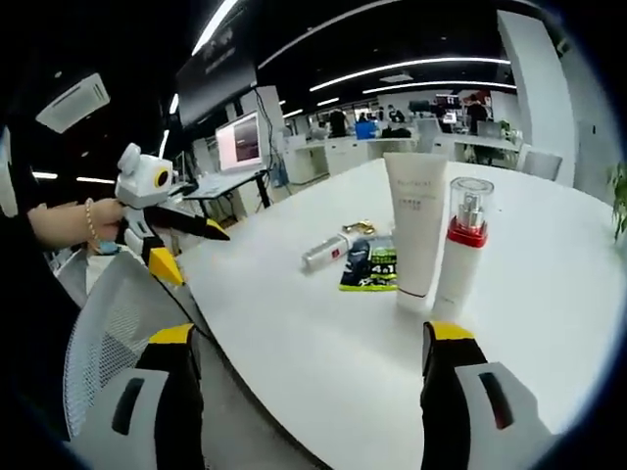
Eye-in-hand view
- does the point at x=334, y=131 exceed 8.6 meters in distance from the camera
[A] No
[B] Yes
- A
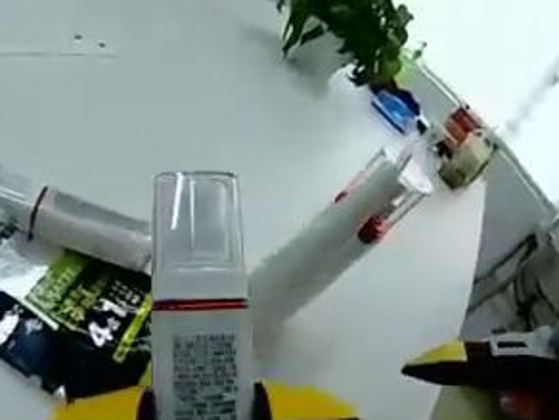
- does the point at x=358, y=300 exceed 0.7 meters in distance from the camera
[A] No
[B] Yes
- A
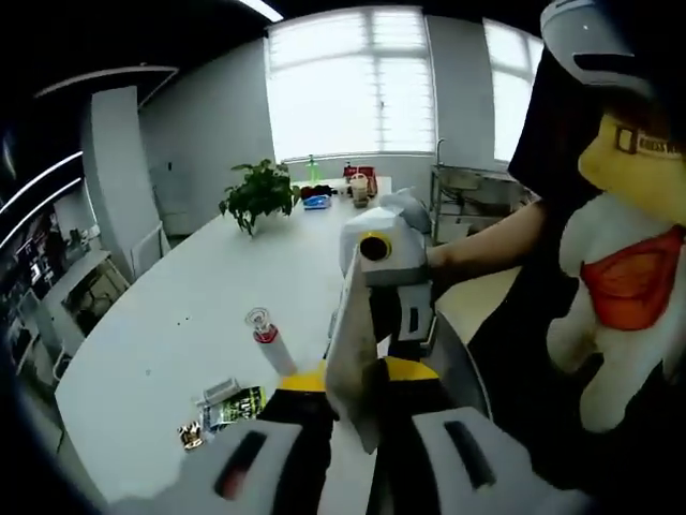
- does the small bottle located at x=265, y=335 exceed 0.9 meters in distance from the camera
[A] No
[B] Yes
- A
